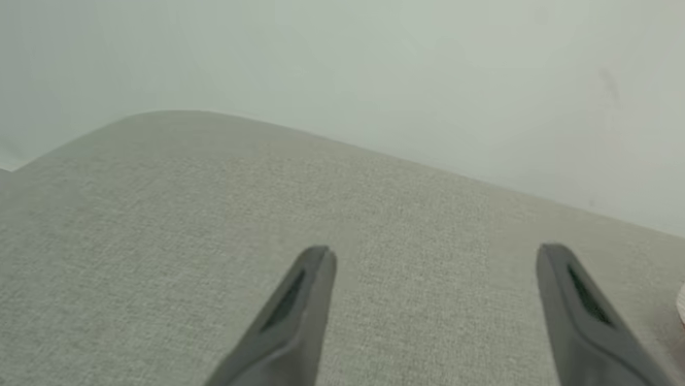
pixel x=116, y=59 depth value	27.7 inches
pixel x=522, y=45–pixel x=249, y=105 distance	13.7 inches
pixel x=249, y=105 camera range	26.7 inches
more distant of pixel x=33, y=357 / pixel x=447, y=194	pixel x=447, y=194
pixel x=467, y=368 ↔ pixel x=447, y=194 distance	7.1 inches
